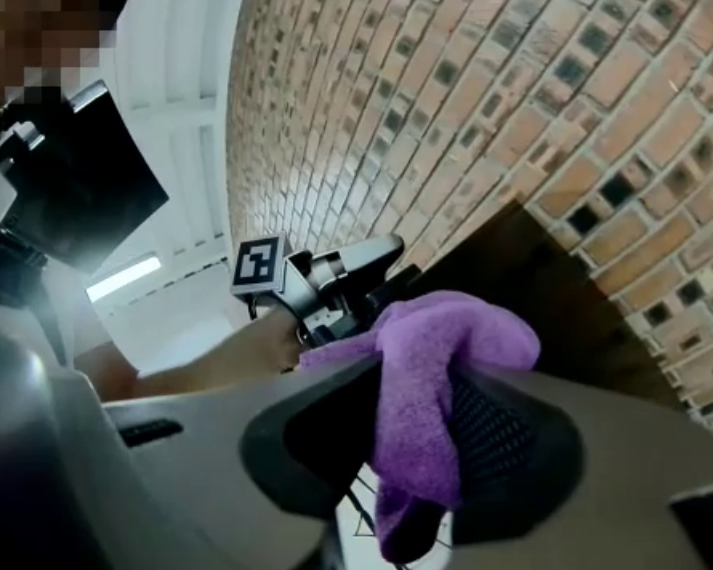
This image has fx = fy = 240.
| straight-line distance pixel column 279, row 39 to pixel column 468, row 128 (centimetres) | 77.2 |
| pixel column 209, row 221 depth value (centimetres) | 236.4 |
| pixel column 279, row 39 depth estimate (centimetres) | 57.3 |
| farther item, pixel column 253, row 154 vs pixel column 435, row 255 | pixel column 253, row 154 |
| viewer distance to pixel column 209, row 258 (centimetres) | 259.5 |
